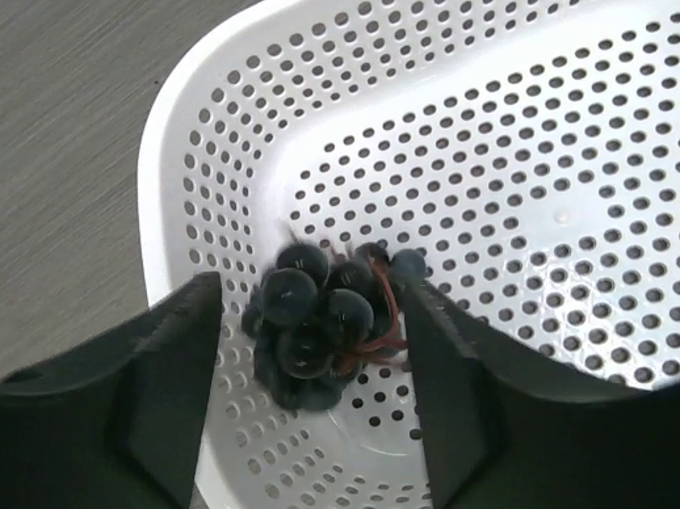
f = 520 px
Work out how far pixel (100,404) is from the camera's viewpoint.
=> The camera is 68 millimeters from pixel (100,404).
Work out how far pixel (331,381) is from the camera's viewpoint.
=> The camera is 222 millimeters from pixel (331,381).
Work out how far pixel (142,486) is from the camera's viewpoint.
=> The camera is 85 millimeters from pixel (142,486).
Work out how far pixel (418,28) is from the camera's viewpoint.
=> The camera is 252 millimeters from pixel (418,28).
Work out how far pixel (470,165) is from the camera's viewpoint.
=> The camera is 270 millimeters from pixel (470,165).
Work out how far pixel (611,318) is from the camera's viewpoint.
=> The camera is 243 millimeters from pixel (611,318).
